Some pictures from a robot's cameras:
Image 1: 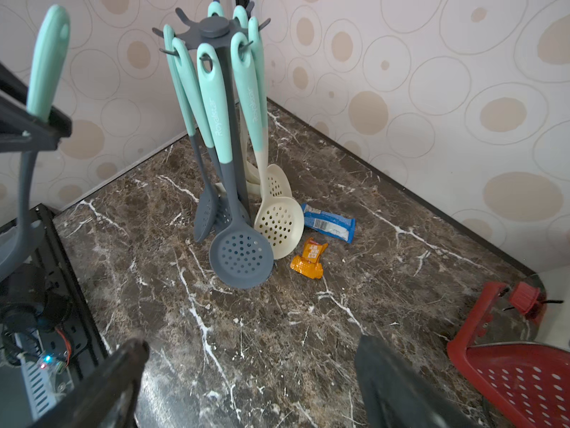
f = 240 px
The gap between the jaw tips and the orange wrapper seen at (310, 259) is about 16.7 in.
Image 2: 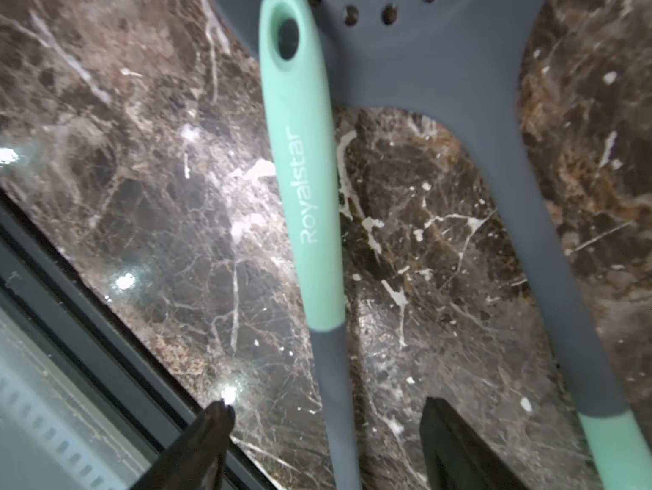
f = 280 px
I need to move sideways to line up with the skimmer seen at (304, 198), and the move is 0.3 in left.
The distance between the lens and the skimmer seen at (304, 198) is 3.6 in.
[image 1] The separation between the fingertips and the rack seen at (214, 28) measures 8.8 in.
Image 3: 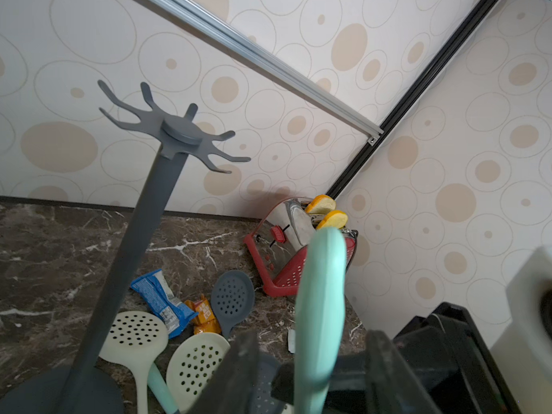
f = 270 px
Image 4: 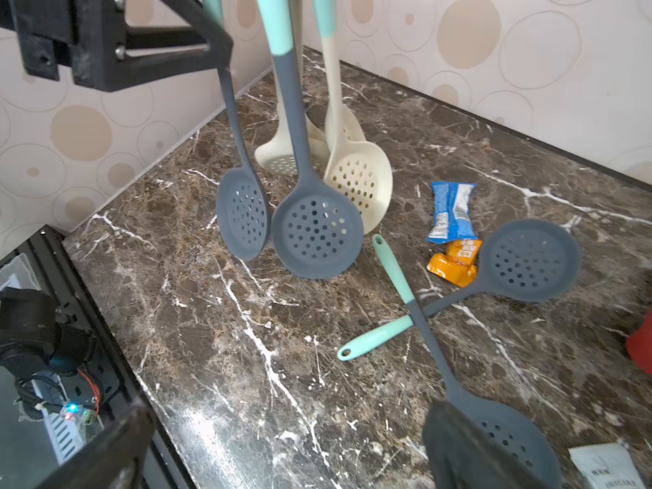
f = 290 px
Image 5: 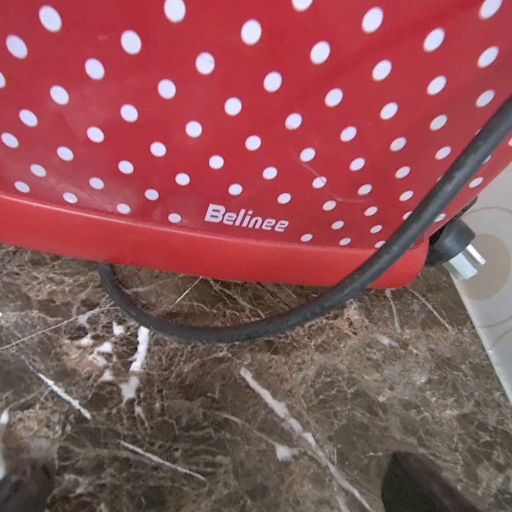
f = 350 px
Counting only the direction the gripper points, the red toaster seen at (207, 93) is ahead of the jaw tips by 3.0 in.
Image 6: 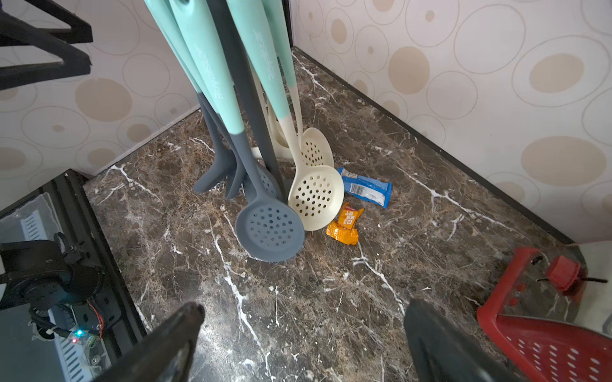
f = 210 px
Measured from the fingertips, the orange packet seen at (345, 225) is 14.1 in away.
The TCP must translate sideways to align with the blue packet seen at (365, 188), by 5.1 in right.
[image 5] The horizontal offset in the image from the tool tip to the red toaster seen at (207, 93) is 0.2 in left.
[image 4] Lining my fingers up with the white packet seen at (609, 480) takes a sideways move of 12.4 in right.
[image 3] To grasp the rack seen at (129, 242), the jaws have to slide left.
